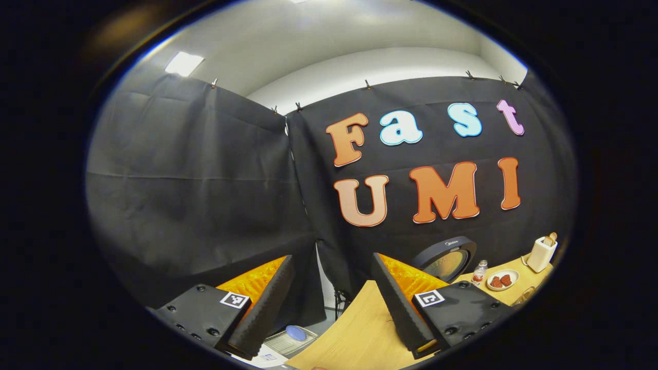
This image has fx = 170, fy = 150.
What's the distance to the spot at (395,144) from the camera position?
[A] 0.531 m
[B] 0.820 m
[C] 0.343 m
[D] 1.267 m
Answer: [B] 0.820 m
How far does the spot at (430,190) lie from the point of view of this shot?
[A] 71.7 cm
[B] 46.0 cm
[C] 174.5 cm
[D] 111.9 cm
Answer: [A] 71.7 cm
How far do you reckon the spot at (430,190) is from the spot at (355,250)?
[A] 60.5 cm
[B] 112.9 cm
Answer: [A] 60.5 cm
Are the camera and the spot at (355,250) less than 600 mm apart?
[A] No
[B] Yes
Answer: [A] No
